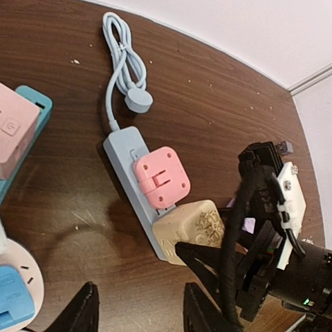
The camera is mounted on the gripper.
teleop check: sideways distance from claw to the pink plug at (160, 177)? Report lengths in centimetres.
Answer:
2.3 centimetres right
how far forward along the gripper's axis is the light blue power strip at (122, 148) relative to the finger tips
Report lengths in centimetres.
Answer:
20.1 centimetres
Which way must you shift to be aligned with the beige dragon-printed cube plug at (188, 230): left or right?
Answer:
Right
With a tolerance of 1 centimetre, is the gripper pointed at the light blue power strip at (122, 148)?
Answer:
No
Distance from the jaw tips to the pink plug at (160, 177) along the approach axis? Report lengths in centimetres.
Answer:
18.1 centimetres
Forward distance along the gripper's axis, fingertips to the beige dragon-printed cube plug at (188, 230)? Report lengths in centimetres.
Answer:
11.1 centimetres
